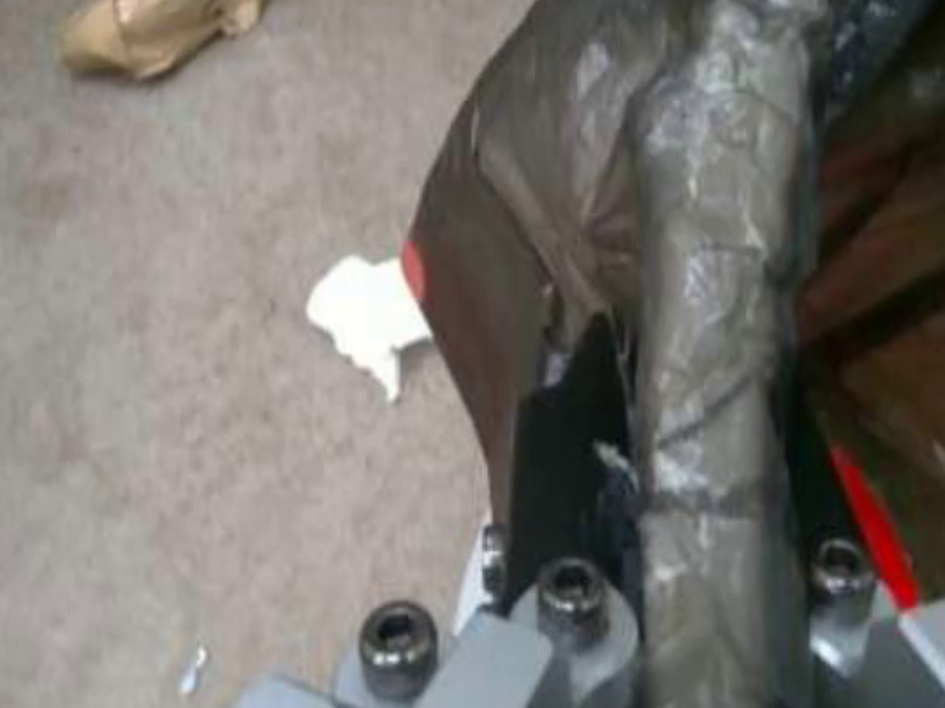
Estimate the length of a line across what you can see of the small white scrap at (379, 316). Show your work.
True span ≈ 8.0 cm
Edges: (331, 268), (408, 345)
Apparent span = √((408 - 331)² + (345 - 268)²) = 109 px
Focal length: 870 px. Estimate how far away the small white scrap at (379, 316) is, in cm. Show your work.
Distance from the camera = focal length × true span / apparent span = 870 × 8.0 / 109 = 63.9 cm
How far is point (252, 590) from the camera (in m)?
0.564
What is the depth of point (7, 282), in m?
0.676
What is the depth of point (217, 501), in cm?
59.4
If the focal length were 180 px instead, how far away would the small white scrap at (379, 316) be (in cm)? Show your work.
Distance from the camera = focal length × true span / apparent span = 180 × 8.0 / 109 = 13.2 cm
